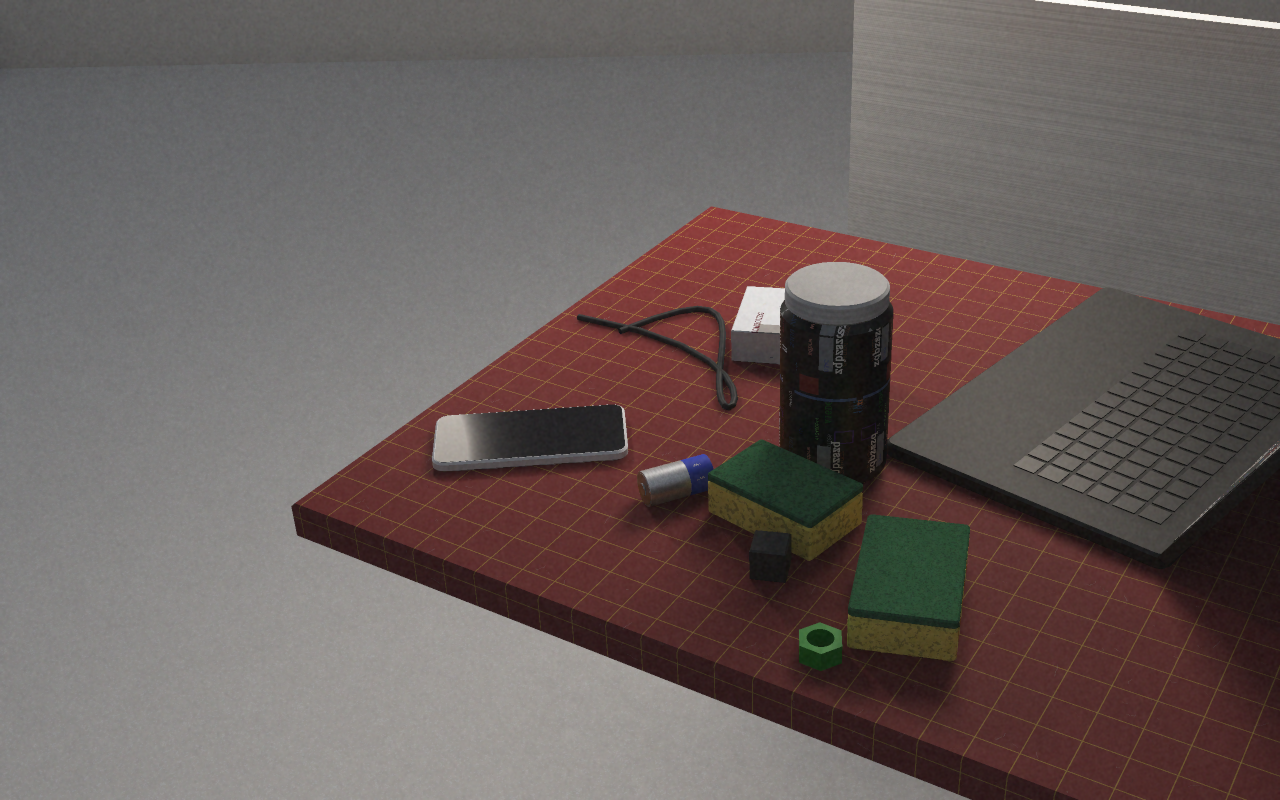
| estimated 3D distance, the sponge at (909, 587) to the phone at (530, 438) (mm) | 336 |
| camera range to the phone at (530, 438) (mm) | 1125 |
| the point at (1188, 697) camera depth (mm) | 865 |
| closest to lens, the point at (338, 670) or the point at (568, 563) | point at (568, 563) |
